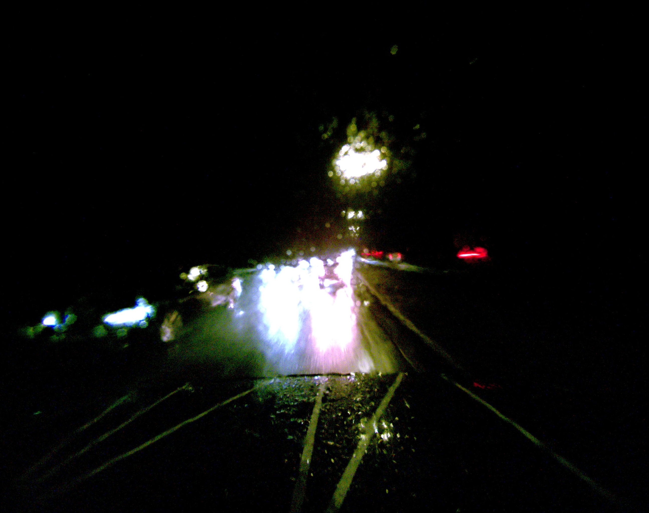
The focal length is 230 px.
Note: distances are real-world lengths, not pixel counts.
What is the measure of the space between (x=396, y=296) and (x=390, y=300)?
818mm

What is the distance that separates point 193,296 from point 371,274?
11.9 meters

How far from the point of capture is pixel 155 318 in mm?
4095

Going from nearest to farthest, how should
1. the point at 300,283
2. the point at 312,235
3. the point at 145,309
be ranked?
1. the point at 145,309
2. the point at 300,283
3. the point at 312,235

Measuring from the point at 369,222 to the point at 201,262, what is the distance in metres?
18.3

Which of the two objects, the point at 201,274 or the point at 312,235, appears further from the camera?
the point at 312,235

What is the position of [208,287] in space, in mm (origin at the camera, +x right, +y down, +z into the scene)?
(-3201, 774, 6218)

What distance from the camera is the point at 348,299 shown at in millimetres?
8427

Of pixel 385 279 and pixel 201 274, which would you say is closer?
pixel 201 274

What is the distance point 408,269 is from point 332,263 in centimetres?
414

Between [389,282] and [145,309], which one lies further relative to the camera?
[389,282]

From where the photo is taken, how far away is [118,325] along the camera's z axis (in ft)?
12.1

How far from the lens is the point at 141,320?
13.1 feet

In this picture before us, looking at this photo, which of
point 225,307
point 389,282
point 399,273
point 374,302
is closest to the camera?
point 225,307

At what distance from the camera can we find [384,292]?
9.03 meters

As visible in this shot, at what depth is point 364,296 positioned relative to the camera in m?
8.91

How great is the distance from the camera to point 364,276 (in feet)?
50.3

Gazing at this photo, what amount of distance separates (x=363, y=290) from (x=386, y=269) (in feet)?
20.5

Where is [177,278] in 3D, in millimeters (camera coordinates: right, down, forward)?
(-3566, 477, 5481)

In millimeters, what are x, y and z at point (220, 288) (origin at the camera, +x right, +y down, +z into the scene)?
(-3012, 835, 6517)

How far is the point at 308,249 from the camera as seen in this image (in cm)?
7272

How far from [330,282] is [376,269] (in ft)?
19.7

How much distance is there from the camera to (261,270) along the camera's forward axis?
101ft
